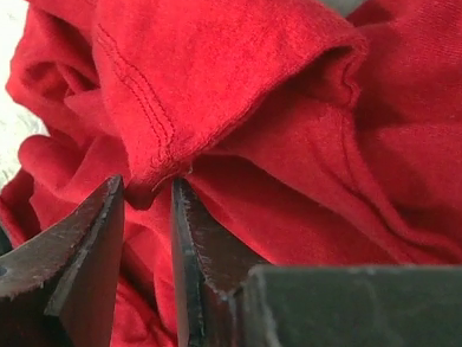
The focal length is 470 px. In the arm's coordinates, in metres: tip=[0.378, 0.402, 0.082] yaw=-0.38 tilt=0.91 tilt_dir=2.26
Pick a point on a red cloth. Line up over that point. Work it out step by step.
Red cloth: pixel (364, 137)
Spot straight below the gripper: (146, 186)
Error right in the image ≈ 0.049 m
Error up in the image ≈ 0.024 m
Image right, in the arm's axes = (cos(yaw), sin(yaw)) = (cos(-0.38), sin(-0.38)) = (0.929, -0.371)
Image up, in the arm's axes = (-sin(yaw), cos(yaw)) = (0.371, 0.929)
Move = error right · image right + error up · image up = 0.049 · (0.929, -0.371) + 0.024 · (0.371, 0.929) = (0.054, 0.004) m
Target = tip + move = (0.378, 0.402) + (0.054, 0.004) = (0.432, 0.406) m
Distance to move = √(0.054² + 0.004²) = 0.054 m
Lined up to begin with (within 0.02 m)? 0.054 ≥ 0.02, so no
